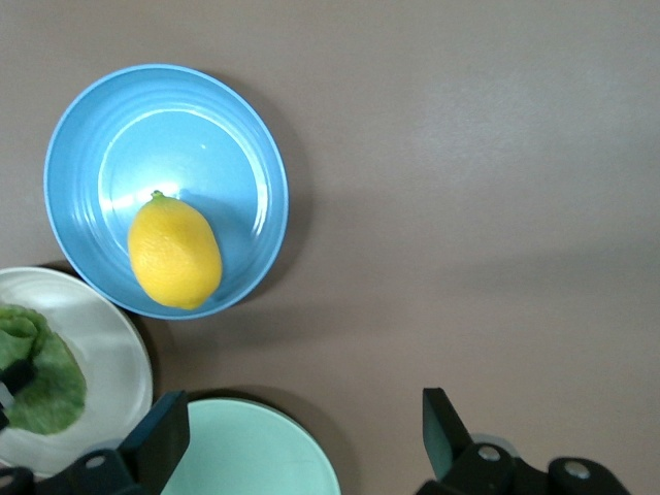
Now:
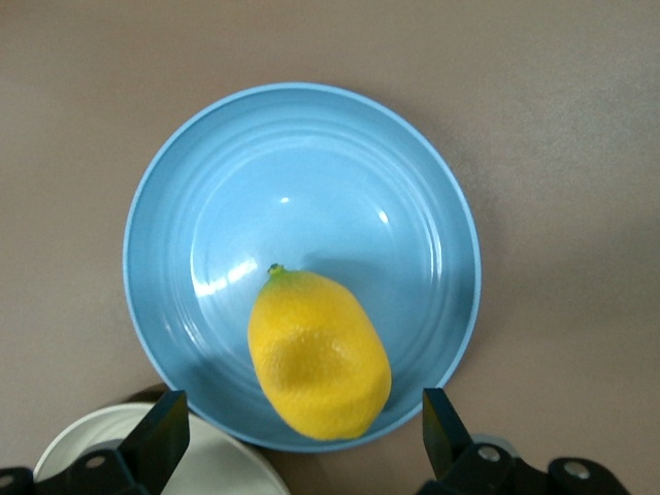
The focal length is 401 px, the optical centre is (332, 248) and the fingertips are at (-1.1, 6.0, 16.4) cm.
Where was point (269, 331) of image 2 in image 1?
[141, 231]
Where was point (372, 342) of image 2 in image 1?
[209, 250]
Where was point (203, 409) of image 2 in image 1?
[92, 280]
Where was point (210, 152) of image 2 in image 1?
[125, 100]
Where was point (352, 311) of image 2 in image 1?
[197, 228]
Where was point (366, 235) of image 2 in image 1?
[224, 183]
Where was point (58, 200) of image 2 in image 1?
out of view
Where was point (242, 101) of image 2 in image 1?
[151, 71]
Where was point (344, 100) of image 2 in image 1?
[221, 88]
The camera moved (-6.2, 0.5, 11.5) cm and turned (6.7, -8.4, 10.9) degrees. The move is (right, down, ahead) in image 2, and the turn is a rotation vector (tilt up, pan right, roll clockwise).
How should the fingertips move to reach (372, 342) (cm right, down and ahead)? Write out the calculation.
Same point in image 1: (209, 250)
Lens distortion: small
Corrected for the turn = (209, 250) rotated by (-6.7, 8.4, -10.9) degrees = (277, 313)
Shift in x = 277 - 372 = -95 px
Pixels from centre = 277 - 332 = -55 px
Depth = (focal length · move right - pixels from centre · move ahead) / shift = (401 · (-6.2) - (-55) · 11.5) / (-95) = (-2486.2 - (-632.5)) / (-95) = -1853.7 / (-95) = 19.5 cm
Right of the camera = (x - centre x) · depth / focal length = (372 - 332) · 19.5 / 401 = 1.9 cm
Down from the camera = (y - centre y) · depth / focal length = (342 - 248) · 19.5 / 401 = 4.6 cm
Offset = (right, down, depth) - fingertips = (1.9, 4.6, 19.5) - (-1.1, 6.0, 16.4) = (3.0, -1.4, 3.1) cm
Would the fingertips close on that exact spot? no
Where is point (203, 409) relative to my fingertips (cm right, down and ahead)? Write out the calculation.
Same point in image 1: (92, 280)
Lens distortion: small
Corrected for the turn = (92, 280) rotated by (-6.7, 8.4, -10.9) degrees = (175, 361)
Shift in y = 361 - 409 = -48 px
Pixels from centre = 361 - 248 = 113 px
Depth = (focal length · move down - pixels from centre · move ahead) / shift = (401 · 0.5 - 113 · 11.5) / (-48) = (200.5 - 1299.5) / (-48) = -1099 / (-48) = 22.9 cm
Right of the camera = (x - centre x) · depth / focal length = (203 - 332) · 22.9 / 401 = -7.4 cm
Down from the camera = (y - centre y) · depth / focal length = (409 - 248) · 22.9 / 401 = 9.2 cm
Offset = (right, down, depth) - fingertips = (-7.4, 9.2, 22.9) - (-1.1, 6.0, 16.4) = (-6.3, 3.2, 6.5) cm
Would the fingertips close on that exact spot? no
